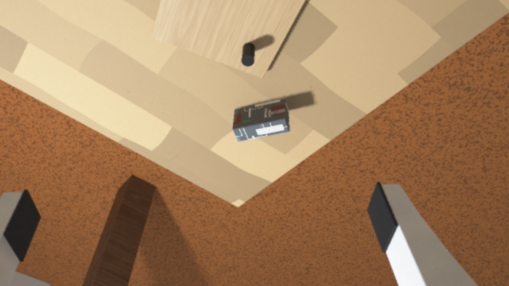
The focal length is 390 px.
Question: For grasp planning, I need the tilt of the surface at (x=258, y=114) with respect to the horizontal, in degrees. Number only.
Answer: 90

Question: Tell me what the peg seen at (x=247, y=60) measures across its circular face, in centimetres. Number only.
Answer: 1.1

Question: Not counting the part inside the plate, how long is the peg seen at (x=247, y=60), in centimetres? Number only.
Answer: 2.1

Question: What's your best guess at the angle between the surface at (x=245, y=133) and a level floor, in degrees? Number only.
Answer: 0

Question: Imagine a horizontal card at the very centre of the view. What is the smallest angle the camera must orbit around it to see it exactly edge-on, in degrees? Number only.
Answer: 45

